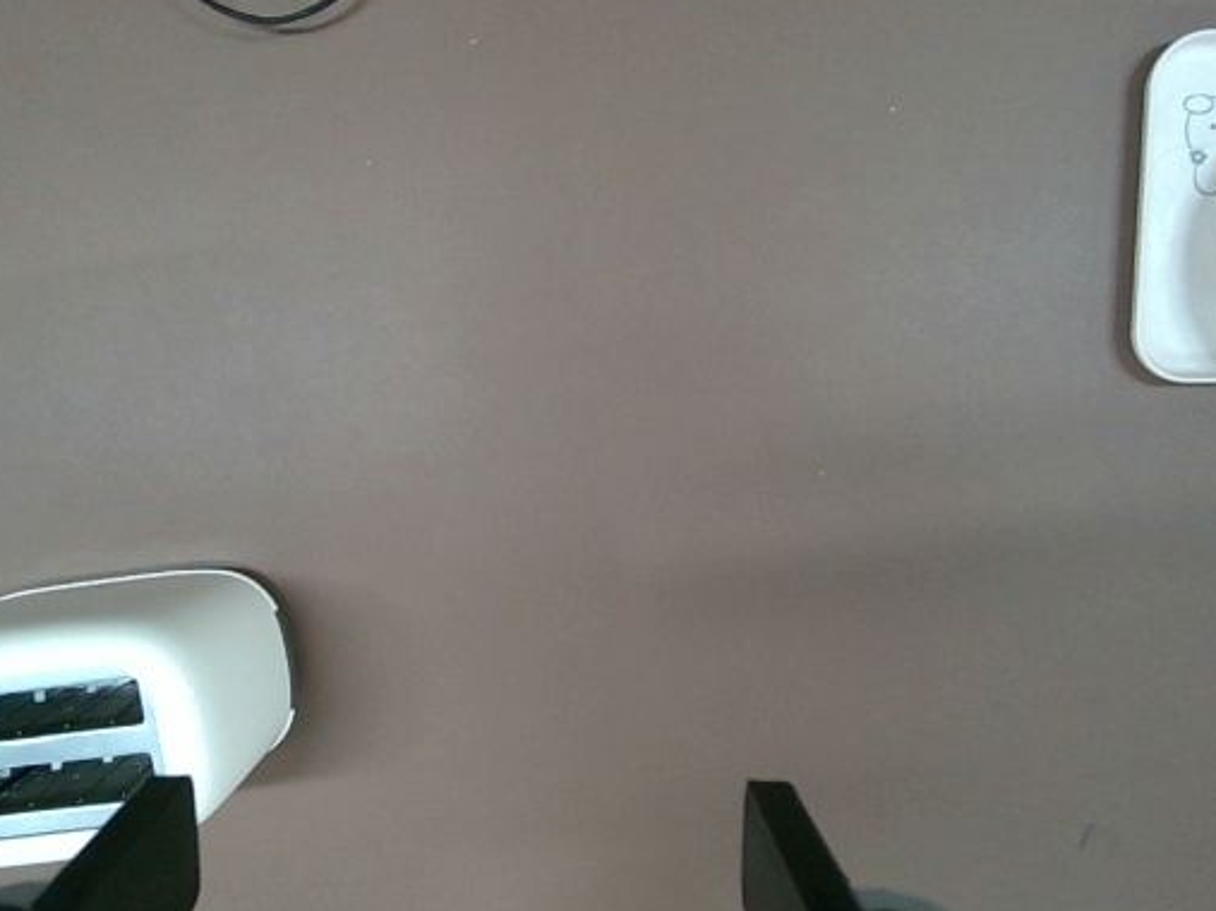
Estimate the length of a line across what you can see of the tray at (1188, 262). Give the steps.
Physical size ~ 22.2 cm
Edges: (1210, 32), (1210, 382)
Size in pixels = 382 - 32 = 350 px
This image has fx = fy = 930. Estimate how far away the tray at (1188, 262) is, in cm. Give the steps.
Depth = focal length * physical size / size in pixels = 930 * 22.2 / 350 = 59.0 cm
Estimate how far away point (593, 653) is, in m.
0.632
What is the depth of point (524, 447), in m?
0.624
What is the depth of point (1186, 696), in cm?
62.2
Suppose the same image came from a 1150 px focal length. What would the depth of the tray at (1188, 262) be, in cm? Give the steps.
Depth = focal length * physical size / size in pixels = 1150 * 22.2 / 350 = 72.9 cm
